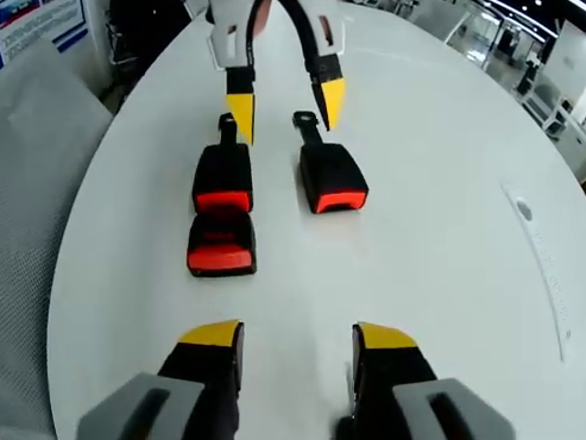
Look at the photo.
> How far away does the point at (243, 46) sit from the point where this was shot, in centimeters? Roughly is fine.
around 15 cm
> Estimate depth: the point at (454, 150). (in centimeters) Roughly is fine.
around 31 cm
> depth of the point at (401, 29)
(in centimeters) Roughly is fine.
around 80 cm
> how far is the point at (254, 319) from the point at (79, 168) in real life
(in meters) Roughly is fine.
around 0.30 m
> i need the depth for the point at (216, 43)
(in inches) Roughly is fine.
around 6 in
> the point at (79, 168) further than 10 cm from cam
yep
